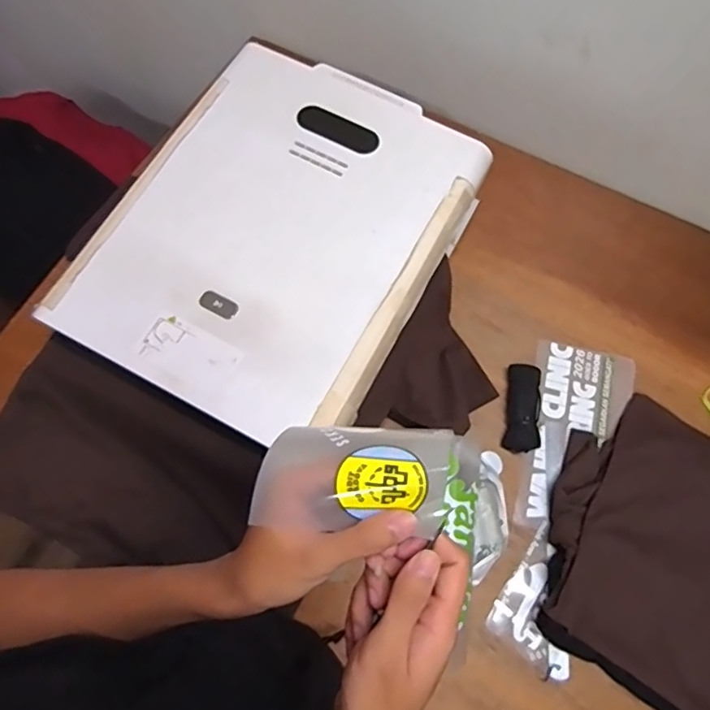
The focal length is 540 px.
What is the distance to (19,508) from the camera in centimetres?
75.0

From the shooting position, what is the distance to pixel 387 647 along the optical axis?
0.990 ft

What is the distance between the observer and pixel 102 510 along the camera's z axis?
738 mm

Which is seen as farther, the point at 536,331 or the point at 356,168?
the point at 536,331

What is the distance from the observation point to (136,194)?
71.7cm

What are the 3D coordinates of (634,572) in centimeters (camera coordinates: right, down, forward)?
(35.9, 27.9, 69.9)

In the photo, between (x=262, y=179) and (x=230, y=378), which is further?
(x=262, y=179)

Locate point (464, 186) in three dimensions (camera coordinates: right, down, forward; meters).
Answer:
(0.148, -0.229, 0.739)

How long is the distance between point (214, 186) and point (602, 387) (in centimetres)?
63.4

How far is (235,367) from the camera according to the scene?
644 mm

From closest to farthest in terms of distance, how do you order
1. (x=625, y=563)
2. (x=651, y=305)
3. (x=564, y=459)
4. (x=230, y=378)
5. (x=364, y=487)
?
(x=364, y=487) → (x=230, y=378) → (x=625, y=563) → (x=564, y=459) → (x=651, y=305)

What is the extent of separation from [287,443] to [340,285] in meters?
0.371

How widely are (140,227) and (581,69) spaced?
0.734m

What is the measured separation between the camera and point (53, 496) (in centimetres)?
75.1

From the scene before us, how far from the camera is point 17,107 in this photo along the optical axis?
122.3 cm

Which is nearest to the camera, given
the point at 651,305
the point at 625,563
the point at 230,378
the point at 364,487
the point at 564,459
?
the point at 364,487

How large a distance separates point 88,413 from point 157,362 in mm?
192

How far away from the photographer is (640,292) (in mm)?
888

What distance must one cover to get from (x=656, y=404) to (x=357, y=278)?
0.497m

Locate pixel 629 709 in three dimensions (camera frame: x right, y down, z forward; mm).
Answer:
(348, 449, 690)

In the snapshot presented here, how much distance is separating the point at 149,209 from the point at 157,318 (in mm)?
157

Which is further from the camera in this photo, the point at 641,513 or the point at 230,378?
the point at 641,513

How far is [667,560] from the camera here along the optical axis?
713 mm
